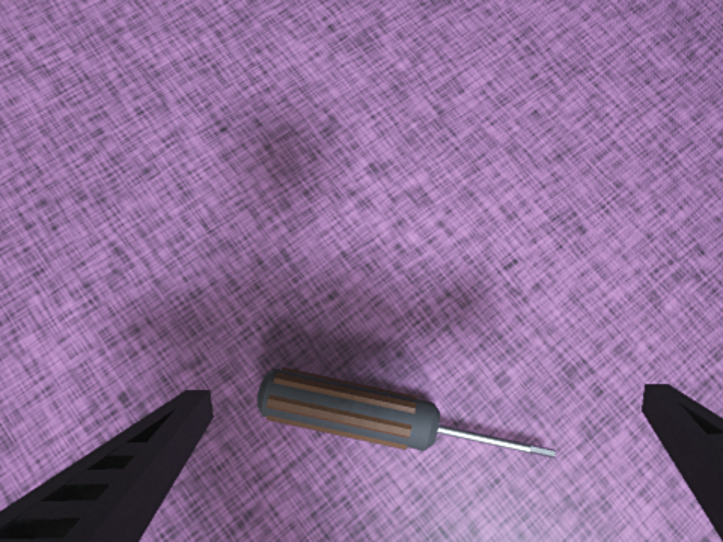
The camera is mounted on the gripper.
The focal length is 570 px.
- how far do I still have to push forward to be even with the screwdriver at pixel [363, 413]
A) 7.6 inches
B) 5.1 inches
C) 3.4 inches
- C
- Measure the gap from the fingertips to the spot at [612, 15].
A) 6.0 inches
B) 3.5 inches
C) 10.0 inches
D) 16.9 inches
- C
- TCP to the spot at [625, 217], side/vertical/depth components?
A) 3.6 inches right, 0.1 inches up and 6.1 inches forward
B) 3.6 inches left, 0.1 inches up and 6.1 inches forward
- A
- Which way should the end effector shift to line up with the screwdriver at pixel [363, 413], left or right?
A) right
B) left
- B
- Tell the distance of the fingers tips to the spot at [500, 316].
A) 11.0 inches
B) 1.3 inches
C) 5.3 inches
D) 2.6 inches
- C
